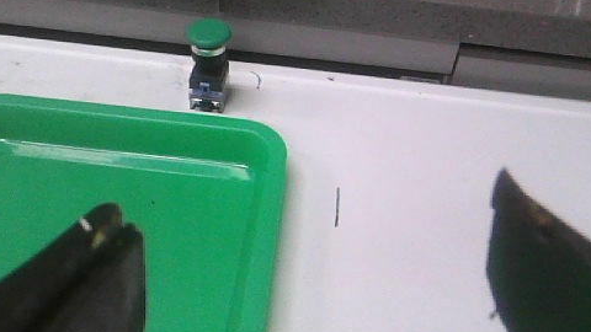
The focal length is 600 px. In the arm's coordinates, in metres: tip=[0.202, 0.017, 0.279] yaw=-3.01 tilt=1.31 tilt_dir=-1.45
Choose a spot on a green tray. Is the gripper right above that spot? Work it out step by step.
Green tray: pixel (11, 167)
Going straight down, the gripper lands: below the picture
Error right in the picture ≈ -0.214 m
Error up in the picture ≈ 0.259 m
Picture right, in the arm's axes = (cos(yaw), sin(yaw)) = (cos(-3.01), sin(-3.01)) = (-0.991, -0.131)
Picture up, in the arm's axes = (-sin(yaw), cos(yaw)) = (0.131, -0.991)
Move = error right × picture right + error up × picture up = -0.214 × (-0.991, -0.131) + 0.259 × (0.131, -0.991) = (0.246, -0.229) m
Target = tip + move = (0.202, 0.017) + (0.246, -0.229) = (0.448, -0.212) m
Distance to move = √(0.246² + (-0.229)²) = 0.336 m
Lined up (within 0.02 m)? 0.336 ≥ 0.02, so no
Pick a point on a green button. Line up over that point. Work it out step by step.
Green button: pixel (208, 35)
Going straight down, the gripper lands: below the picture
Error right in the picture ≈ -0.073 m
Error up in the picture ≈ 0.349 m
Picture right, in the arm's axes = (cos(yaw), sin(yaw)) = (cos(-3.01), sin(-3.01)) = (-0.991, -0.131)
Picture up, in the arm's axes = (-sin(yaw), cos(yaw)) = (0.131, -0.991)
Move = error right × picture right + error up × picture up = -0.073 × (-0.991, -0.131) + 0.349 × (0.131, -0.991) = (0.118, -0.336) m
Target = tip + move = (0.202, 0.017) + (0.118, -0.336) = (0.320, -0.319) m
Distance to move = √(0.118² + (-0.336)²) = 0.356 m
Lined up before the move (within 0.02 m)? 0.356 ≥ 0.02, so no
